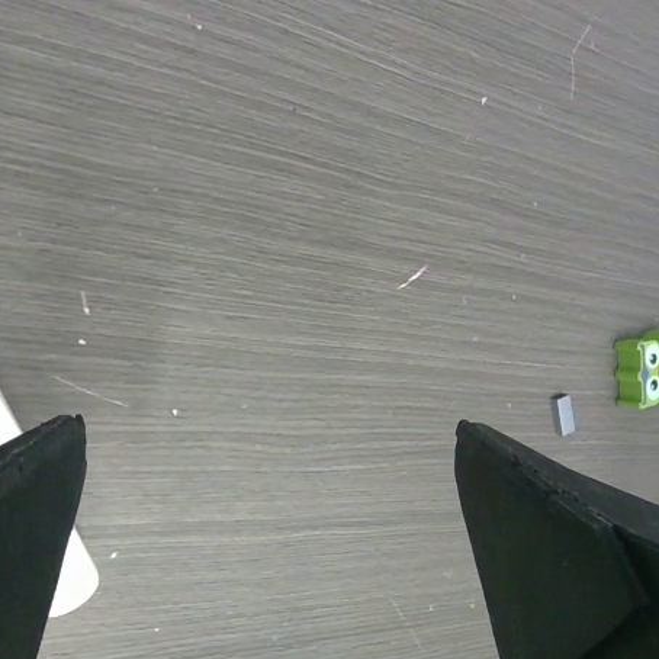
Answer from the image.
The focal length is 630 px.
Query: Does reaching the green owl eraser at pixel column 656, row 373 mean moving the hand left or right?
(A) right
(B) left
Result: A
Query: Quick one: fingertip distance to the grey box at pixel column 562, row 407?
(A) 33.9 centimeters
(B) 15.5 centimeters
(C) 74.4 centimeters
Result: A
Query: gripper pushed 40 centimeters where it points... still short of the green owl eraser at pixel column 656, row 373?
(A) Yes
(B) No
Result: B
